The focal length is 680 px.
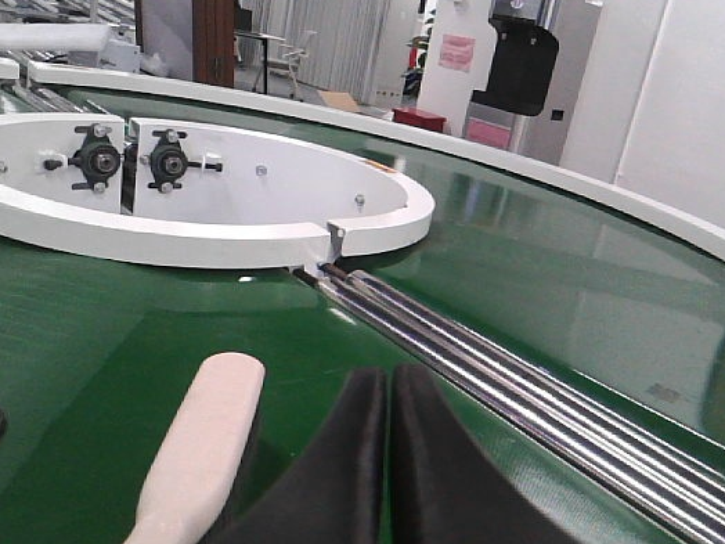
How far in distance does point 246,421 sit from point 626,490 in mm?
262

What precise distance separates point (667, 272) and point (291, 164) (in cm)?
62.4

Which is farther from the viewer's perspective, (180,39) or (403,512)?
(180,39)

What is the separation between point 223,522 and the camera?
0.31 metres

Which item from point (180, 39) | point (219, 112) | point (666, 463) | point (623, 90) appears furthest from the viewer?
point (623, 90)

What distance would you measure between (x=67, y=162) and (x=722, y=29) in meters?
3.17

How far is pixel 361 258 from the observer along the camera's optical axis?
798mm

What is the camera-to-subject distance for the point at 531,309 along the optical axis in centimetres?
73.4

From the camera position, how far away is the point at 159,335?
0.54m

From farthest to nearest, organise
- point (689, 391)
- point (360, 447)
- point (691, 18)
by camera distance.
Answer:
point (691, 18)
point (689, 391)
point (360, 447)

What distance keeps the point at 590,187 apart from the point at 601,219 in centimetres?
17.2

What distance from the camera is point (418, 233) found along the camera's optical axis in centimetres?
85.5

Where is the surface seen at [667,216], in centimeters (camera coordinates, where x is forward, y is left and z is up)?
(120.8, -54.3, 9.9)

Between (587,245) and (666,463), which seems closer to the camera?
(666,463)

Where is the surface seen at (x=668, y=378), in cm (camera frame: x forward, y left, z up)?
(63.1, -28.3, -9.8)

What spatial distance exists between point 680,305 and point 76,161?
861 millimetres

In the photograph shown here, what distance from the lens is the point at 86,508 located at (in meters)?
0.36

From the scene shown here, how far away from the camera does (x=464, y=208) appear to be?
44.54 inches

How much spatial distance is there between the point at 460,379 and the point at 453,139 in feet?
3.83

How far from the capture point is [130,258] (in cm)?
64.2

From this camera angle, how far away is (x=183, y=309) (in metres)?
0.58

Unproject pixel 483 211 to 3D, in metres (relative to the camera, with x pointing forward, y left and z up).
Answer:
(1.133, -0.202, 0.101)

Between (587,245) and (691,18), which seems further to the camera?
(691,18)
